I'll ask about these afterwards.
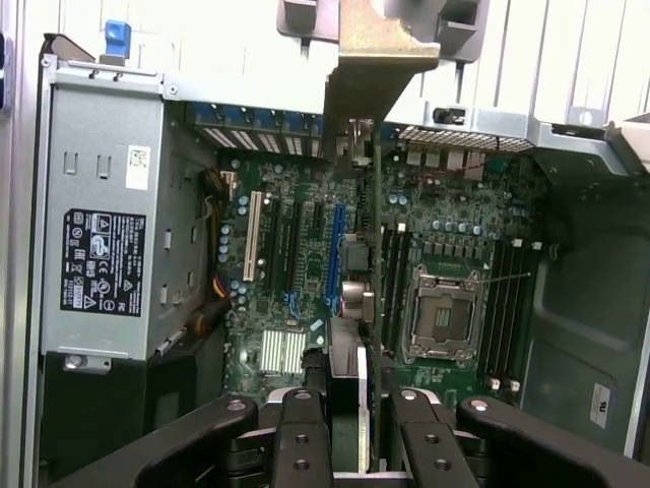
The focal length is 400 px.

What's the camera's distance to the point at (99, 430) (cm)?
25.4 centimetres.

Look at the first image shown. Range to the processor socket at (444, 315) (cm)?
40.2 centimetres.

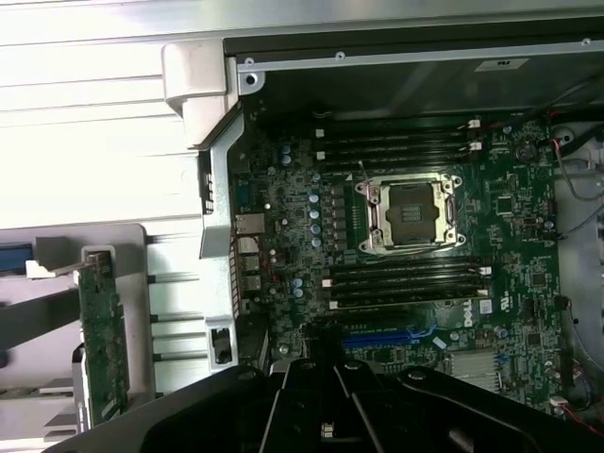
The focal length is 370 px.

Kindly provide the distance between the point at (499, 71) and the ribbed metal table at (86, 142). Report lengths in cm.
36.9 centimetres.

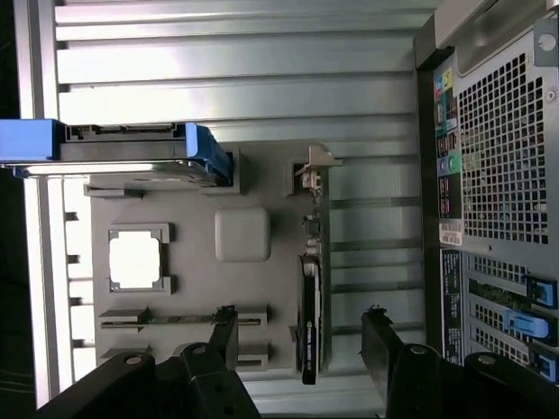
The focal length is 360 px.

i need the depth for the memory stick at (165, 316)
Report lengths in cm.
32.0 centimetres.

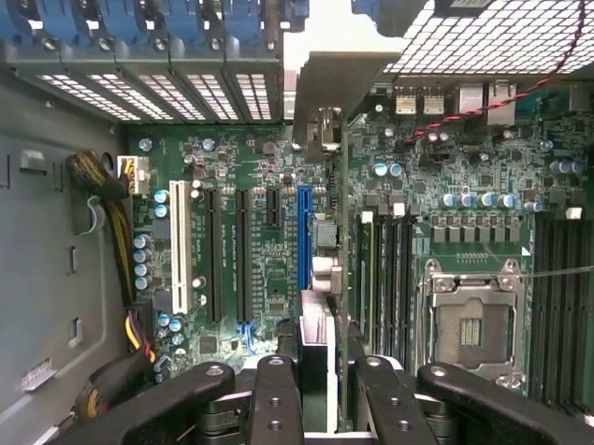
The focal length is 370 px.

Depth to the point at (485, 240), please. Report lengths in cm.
24.5 centimetres.

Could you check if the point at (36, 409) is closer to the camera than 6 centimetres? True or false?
False.

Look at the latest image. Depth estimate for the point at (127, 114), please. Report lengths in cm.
21.5 centimetres.

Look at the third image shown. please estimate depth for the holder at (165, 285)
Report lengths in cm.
31.2 centimetres.

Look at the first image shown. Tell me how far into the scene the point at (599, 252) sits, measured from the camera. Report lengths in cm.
32.0 centimetres.

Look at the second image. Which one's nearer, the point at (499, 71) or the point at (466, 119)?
The point at (499, 71).

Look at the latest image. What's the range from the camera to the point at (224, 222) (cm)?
24.7 centimetres.

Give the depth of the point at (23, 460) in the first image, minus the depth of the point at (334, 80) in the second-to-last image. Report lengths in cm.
-7.1 centimetres.

